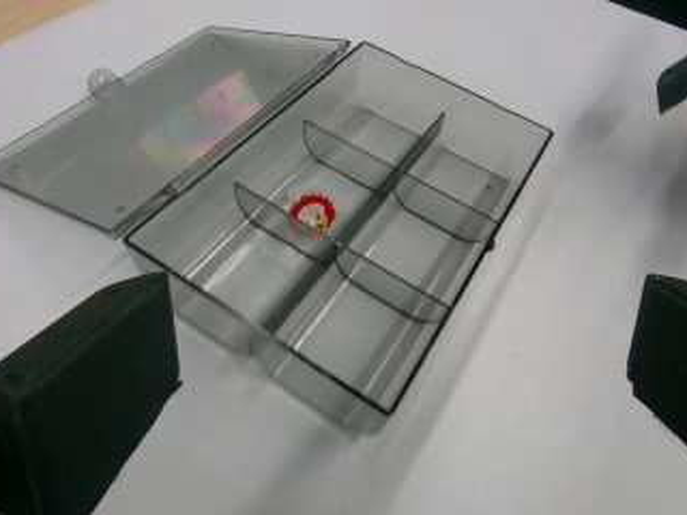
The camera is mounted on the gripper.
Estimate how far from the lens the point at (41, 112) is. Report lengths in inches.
11.1 inches.
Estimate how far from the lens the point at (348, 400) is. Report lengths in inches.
6.5 inches.
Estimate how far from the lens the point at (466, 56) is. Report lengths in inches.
13.9 inches.
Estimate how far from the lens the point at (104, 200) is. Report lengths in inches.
9.8 inches.
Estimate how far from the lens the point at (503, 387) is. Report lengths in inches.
8.3 inches.
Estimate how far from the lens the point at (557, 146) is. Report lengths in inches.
12.1 inches.
